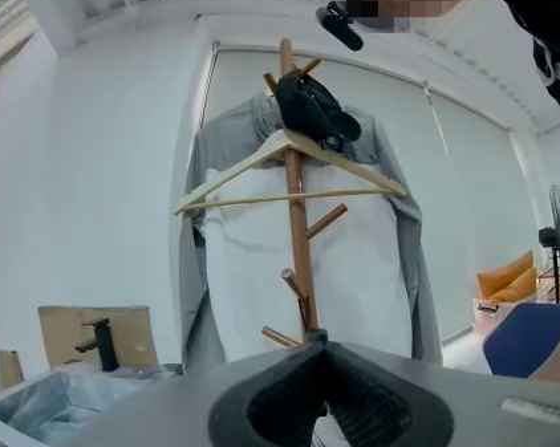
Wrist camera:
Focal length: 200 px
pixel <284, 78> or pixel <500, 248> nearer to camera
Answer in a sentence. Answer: Of pixel <284, 78> and pixel <500, 248>, the lower depth value goes to pixel <284, 78>.
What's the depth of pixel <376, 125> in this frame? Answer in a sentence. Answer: From the lens, pixel <376, 125> is about 17.1 inches away.
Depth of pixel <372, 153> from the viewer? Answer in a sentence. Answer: The depth at pixel <372, 153> is 16.7 inches.
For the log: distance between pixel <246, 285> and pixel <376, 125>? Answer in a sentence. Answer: Measured in 3D, the distance from pixel <246, 285> to pixel <376, 125> is 18.7 inches.
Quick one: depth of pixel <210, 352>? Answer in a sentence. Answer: Looking through the camera, pixel <210, 352> is about 13.7 inches away.
